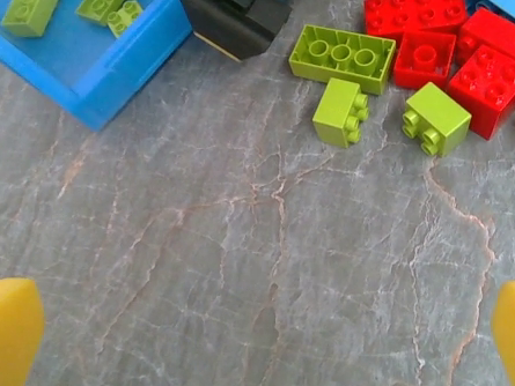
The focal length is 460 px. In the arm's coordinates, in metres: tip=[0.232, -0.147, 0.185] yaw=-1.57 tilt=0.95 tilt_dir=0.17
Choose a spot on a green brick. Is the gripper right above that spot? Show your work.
Green brick: pixel (343, 58)
Going straight down, the gripper lands at: (348, 342)
Offset right in the image ≈ 0.014 m
Offset up in the image ≈ 0.176 m
Image right, in the arm's axes = (cos(yaw), sin(yaw)) = (cos(-1.57), sin(-1.57)) = (0.001, -1.000)
Image up, in the arm's axes = (-sin(yaw), cos(yaw)) = (1.000, 0.001)
Move = offset right * image right + offset up * image up = 0.014 * (0.001, -1.000) + 0.176 * (1.000, 0.001) = (0.176, -0.014) m
New position = tip + move = (0.232, -0.147) + (0.176, -0.014) = (0.408, -0.161) m
Length of the move = sqrt(0.176^2 + (-0.014)^2) = 0.177 m
Lined up (within 0.02 m)? 0.177 >= 0.02, so no
